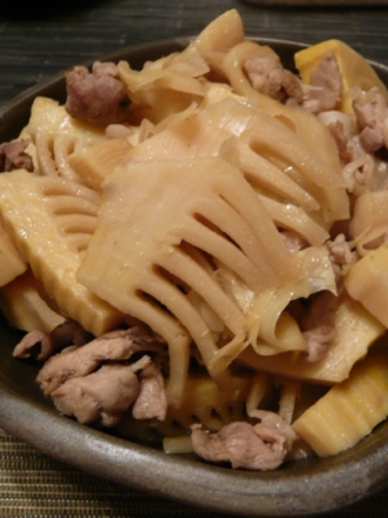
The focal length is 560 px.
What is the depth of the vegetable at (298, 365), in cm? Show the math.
Endpoints: (255, 368), (364, 308)
Actual size: about 5.6 cm
Size in pixels = sqrt((364 - 255)^2 + (368 - 308)^2) = 124 px
Distance from the camera = focal length * actual size / size in pixels = 560 * 5.6 / 124 = 25.3 cm
